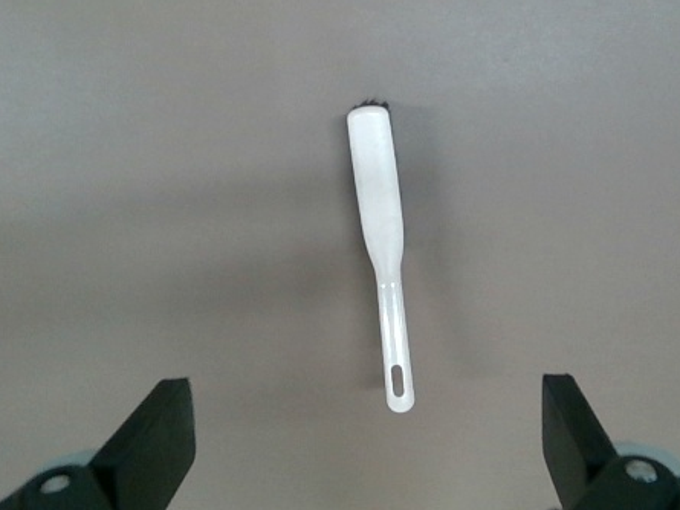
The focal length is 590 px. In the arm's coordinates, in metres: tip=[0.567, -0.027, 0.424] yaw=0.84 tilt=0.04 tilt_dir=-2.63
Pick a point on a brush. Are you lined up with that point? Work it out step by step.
Brush: pixel (370, 133)
Spot straight below the gripper: (408, 186)
Offset right in the picture ≈ -0.032 m
Offset up in the picture ≈ 0.055 m
Picture right, in the arm's axes = (cos(yaw), sin(yaw)) = (cos(0.84), sin(0.84)) = (0.667, 0.745)
Picture up, in the arm's axes = (-sin(yaw), cos(yaw)) = (-0.745, 0.667)
Move = offset right × picture right + offset up × picture up = -0.032 × (0.667, 0.745) + 0.055 × (-0.745, 0.667) = (-0.062, 0.013) m
Target = tip + move = (0.567, -0.027) + (-0.062, 0.013) = (0.505, -0.014) m
Length of the move = √((-0.062)² + 0.013²) = 0.063 m
Lined up (within 0.02 m)? 0.063 ≥ 0.02, so no
